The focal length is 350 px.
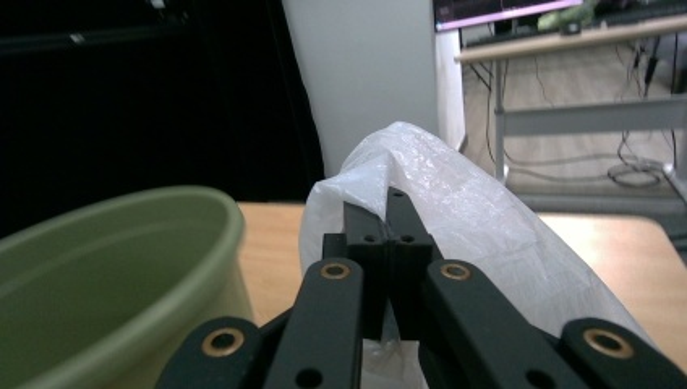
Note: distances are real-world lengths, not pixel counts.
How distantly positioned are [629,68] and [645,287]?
4.016m

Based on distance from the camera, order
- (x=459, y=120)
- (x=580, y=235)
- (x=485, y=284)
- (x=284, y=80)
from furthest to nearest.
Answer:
(x=459, y=120), (x=284, y=80), (x=580, y=235), (x=485, y=284)

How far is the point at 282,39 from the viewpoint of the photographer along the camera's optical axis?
1.654 m

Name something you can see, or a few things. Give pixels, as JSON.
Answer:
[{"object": "bag", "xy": [454, 201]}]

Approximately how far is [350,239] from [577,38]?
1.501m

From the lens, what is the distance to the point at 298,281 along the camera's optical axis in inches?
18.63

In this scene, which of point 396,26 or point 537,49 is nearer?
point 537,49

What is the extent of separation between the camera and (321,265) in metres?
0.073

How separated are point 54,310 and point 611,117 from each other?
1974 millimetres

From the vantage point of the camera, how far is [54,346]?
284mm

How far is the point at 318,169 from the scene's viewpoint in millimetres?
2039

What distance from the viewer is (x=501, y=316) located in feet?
0.189

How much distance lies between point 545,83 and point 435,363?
407.9 cm

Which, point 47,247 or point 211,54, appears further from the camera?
point 211,54

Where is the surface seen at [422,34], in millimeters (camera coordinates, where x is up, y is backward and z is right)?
(739, -1631, 369)

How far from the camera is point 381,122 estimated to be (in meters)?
1.887

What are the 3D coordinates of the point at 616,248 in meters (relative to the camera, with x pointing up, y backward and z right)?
(-0.064, -0.411, 0.322)

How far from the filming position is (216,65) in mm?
1506
